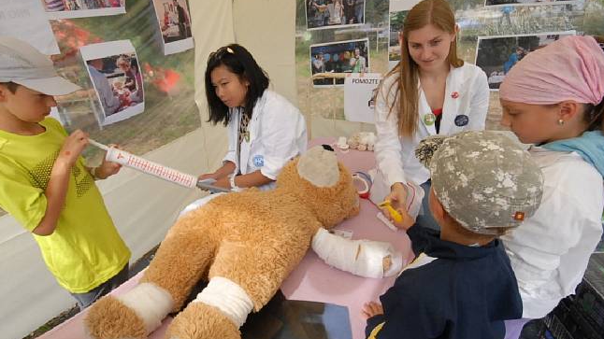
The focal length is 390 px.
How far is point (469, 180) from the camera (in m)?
0.642
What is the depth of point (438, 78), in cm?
130.5
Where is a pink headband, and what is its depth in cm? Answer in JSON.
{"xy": [560, 74], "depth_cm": 78.6}
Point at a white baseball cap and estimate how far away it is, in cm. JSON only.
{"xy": [17, 65], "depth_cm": 90.1}
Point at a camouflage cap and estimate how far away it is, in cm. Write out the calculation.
Location: (482, 179)
Opposite edges: (419, 145), (536, 208)
Size in the image = sqrt((536 - 419)^2 + (208 - 145)^2) = 133 px
Physical size ≈ 21.7 cm
Distance = focal length * physical size / size in the image = 390 * 21.7 / 133 = 63.6 cm
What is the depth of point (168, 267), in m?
0.922
